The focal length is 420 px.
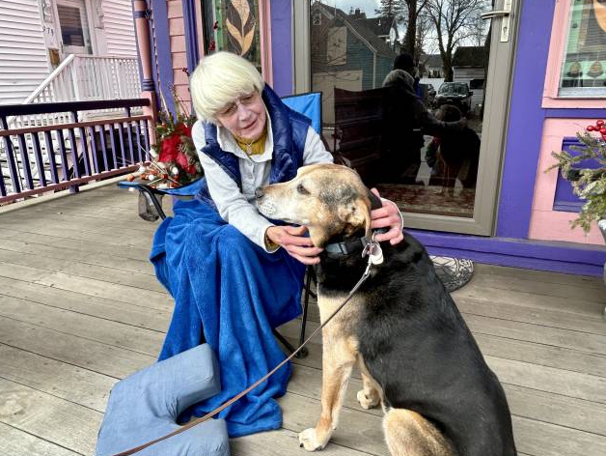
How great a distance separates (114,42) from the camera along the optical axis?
406 inches

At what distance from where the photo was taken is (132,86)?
9.65 meters

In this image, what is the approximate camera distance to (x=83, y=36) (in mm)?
9548

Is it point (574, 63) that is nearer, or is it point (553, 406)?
point (553, 406)

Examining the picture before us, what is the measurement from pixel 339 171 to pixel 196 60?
296 centimetres

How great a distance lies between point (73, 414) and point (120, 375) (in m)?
0.26

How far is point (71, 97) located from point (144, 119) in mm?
3553

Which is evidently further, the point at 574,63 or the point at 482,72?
the point at 482,72

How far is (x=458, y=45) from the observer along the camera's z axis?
3.30 m

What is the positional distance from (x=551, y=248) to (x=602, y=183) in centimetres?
94

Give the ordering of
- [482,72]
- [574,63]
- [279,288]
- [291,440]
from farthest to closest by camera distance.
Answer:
1. [482,72]
2. [574,63]
3. [279,288]
4. [291,440]

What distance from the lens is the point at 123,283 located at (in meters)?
2.83

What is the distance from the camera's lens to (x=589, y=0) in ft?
8.06

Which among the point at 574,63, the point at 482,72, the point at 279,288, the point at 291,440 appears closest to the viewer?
the point at 291,440

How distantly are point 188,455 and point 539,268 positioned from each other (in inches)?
99.6

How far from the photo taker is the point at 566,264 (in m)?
2.79

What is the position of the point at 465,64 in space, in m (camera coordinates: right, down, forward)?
(1.26, -1.26, 3.29)

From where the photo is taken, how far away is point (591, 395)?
1717 mm

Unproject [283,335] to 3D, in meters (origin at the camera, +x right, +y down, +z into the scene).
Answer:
(-0.10, 0.57, 2.23)

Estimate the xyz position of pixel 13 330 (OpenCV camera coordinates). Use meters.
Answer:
(-1.57, 0.56, 2.29)

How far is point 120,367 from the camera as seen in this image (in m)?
1.99

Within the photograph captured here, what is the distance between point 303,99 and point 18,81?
8.58 metres

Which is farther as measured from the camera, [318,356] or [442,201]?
[442,201]
